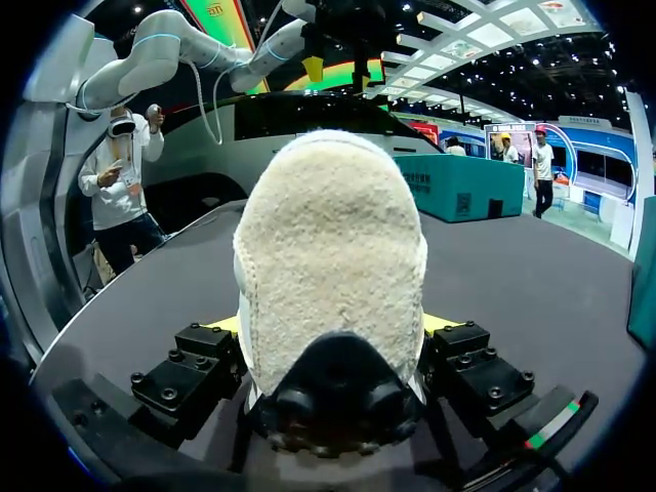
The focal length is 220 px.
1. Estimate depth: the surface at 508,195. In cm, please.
40.5
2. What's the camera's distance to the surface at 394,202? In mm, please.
65
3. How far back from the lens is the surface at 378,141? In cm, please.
252.1
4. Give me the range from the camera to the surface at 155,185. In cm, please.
207.8
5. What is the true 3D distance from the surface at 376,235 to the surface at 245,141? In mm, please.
2660
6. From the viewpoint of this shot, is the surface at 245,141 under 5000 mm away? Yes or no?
yes
